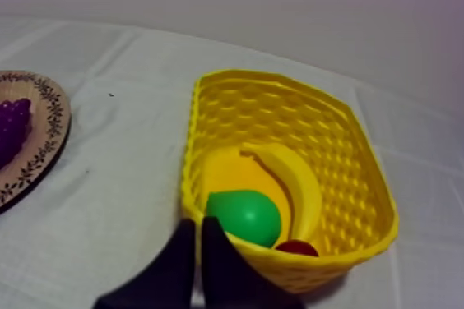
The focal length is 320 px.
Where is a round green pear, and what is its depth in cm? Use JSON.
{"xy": [245, 215], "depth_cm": 26.8}
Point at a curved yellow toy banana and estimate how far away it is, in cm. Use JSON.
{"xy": [293, 177], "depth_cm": 35.5}
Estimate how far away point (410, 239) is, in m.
0.341
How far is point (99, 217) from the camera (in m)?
0.302
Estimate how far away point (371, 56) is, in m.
0.593
